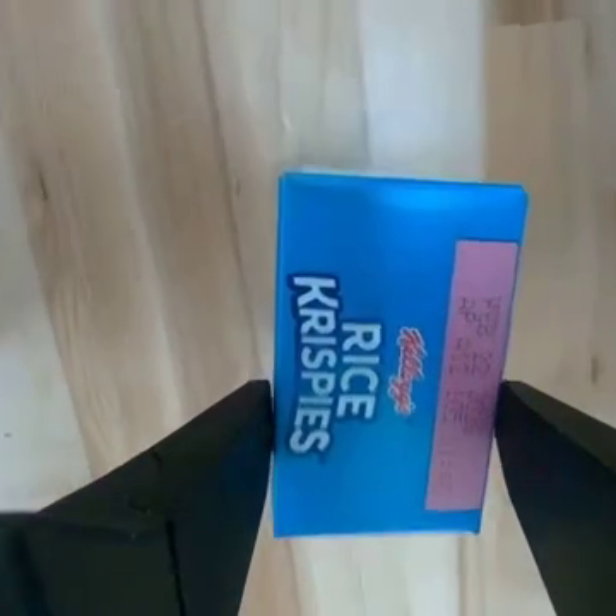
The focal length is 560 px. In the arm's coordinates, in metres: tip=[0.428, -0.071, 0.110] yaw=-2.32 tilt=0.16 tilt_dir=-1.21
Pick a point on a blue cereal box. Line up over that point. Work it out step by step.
Blue cereal box: pixel (397, 351)
Spot straight below the gripper: (388, 406)
Error right in the image ≈ 0.000 m
Error up in the image ≈ 0.013 m
Image right, in the arm's axes = (cos(yaw), sin(yaw)) = (cos(-2.32), sin(-2.32)) = (-0.681, -0.732)
Image up, in the arm's axes = (-sin(yaw), cos(yaw)) = (0.732, -0.681)
Move = error right * image right + error up * image up = 0.000 * (-0.681, -0.732) + 0.013 * (0.732, -0.681) = (0.010, -0.009) m
Goal = tip + move = (0.428, -0.071) + (0.010, -0.009) = (0.438, -0.080) m
Length of the move = sqrt(0.010^2 + (-0.009)^2) = 0.013 m
Already lined up (within 0.02 m)? 0.013 < 0.02, so yes
